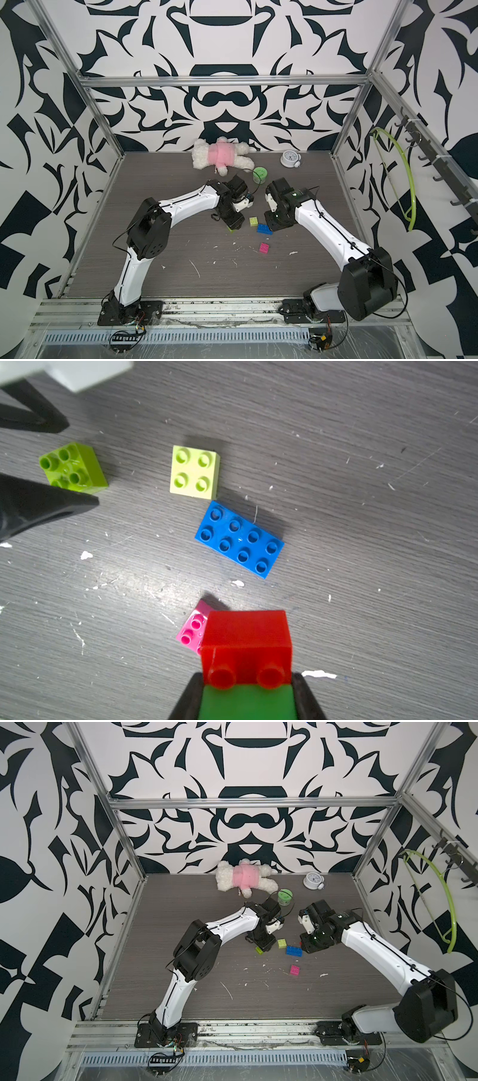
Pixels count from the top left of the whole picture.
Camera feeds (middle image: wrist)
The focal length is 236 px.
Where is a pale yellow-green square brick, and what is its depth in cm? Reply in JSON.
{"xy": [194, 472], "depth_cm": 17.3}
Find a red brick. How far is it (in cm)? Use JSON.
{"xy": [245, 641], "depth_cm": 7.8}
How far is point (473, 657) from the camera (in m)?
0.212
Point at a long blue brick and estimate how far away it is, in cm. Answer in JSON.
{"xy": [239, 540], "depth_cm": 18.0}
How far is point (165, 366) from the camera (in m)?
0.179
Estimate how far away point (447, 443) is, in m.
0.180
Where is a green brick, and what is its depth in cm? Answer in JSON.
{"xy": [245, 716], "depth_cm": 7.2}
